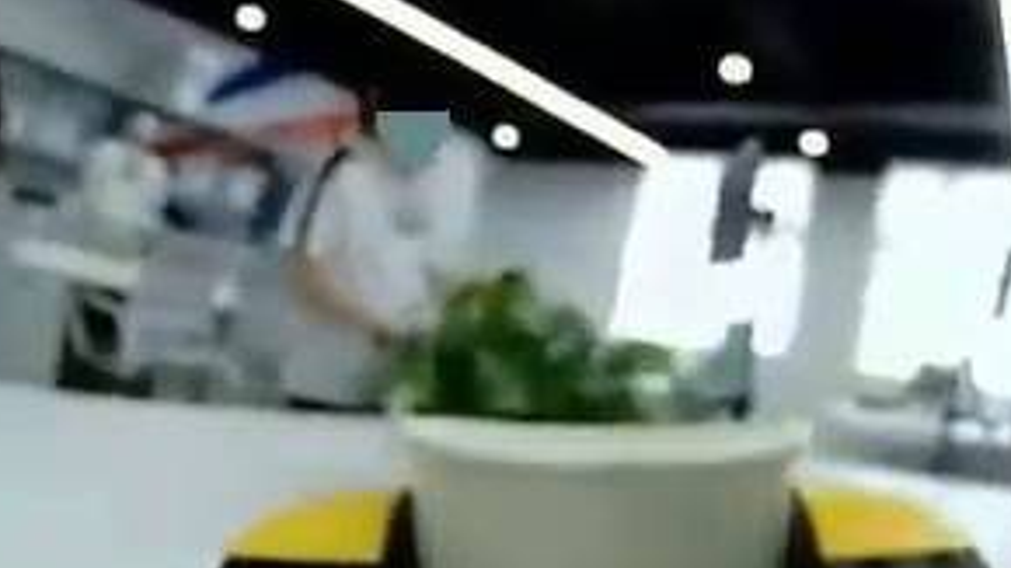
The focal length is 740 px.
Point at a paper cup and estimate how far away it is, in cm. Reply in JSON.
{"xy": [597, 566], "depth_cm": 8.1}
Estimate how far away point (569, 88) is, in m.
5.535
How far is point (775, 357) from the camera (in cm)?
542.9
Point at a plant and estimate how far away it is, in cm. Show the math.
Pixel: (521, 357)
Endpoints: (421, 340), (668, 352)
Apparent size = sqrt((668 - 421)**2 + (352 - 340)**2) = 247 px
Physical size ~ 26.9 cm
Distance = focal length * physical size / apparent size = 740 * 26.9 / 247 = 80.6 cm
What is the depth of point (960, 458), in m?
2.623
